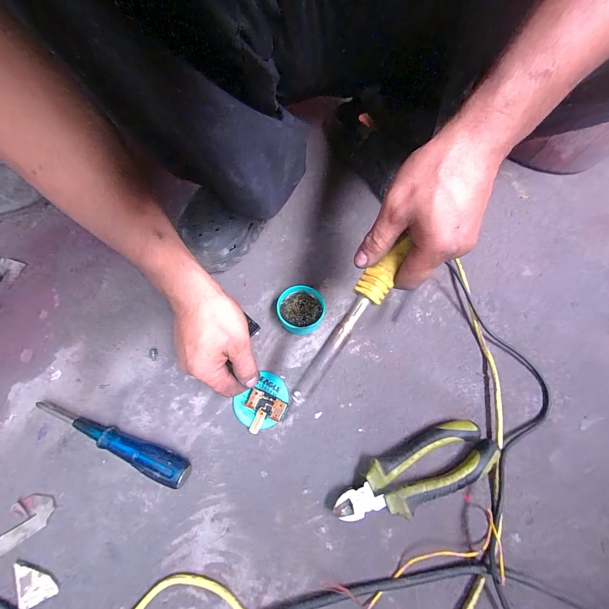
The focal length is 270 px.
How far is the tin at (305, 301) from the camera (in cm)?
35.8
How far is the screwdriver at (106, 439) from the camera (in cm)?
29.6
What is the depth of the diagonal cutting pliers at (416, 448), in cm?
28.4
